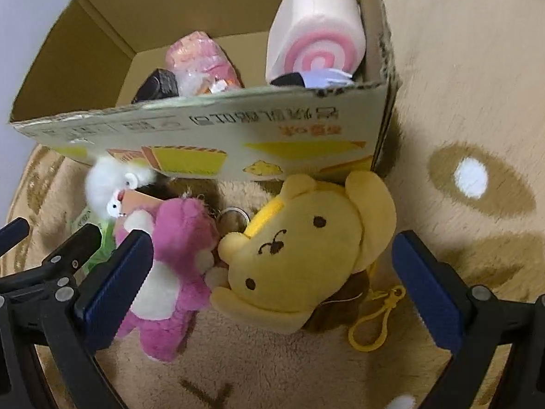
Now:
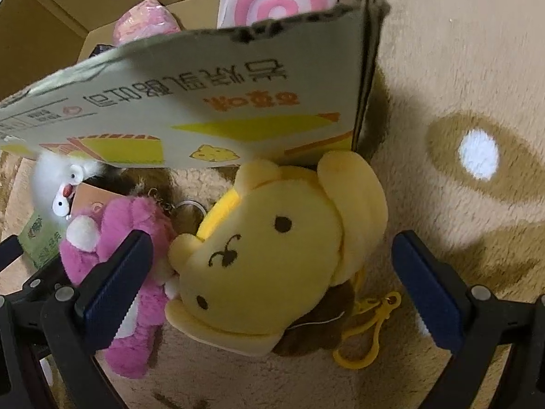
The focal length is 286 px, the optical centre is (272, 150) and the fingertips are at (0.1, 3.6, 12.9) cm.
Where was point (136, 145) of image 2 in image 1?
[202, 157]
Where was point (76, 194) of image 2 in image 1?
[124, 199]
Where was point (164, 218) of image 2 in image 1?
[210, 219]
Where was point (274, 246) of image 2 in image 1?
[311, 238]
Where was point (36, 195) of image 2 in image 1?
[91, 197]
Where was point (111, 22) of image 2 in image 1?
[160, 47]
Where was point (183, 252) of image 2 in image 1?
[232, 245]
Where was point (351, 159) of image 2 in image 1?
[370, 177]
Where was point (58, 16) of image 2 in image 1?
[109, 36]
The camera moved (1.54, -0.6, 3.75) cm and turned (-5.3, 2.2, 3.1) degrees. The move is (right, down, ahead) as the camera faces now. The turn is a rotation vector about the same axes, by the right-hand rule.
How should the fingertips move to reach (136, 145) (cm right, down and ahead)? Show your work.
Same point in image 1: (202, 157)
Lens distortion: too large to triangulate
Estimated depth ~ 11.5 cm
Right of the camera ~ -6.0 cm
Down from the camera ~ -0.2 cm
From the fingertips = (right, down, depth) - fingertips = (-6.0, -0.2, 11.5) - (0.1, 3.6, 12.9) = (-6.1, -3.8, -1.4) cm
Is that point where the fingertips would close? no
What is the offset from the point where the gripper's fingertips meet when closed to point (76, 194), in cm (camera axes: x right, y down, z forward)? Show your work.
Same point in image 1: (124, 199)
Lens distortion: too large to triangulate
Estimated depth ~ 14.1 cm
Right of the camera ~ -11.8 cm
Down from the camera ~ 2.6 cm
From the fingertips = (right, down, depth) - fingertips = (-11.8, 2.6, 14.1) - (0.1, 3.6, 12.9) = (-11.9, -1.0, 1.2) cm
Is that point where the fingertips would close? no
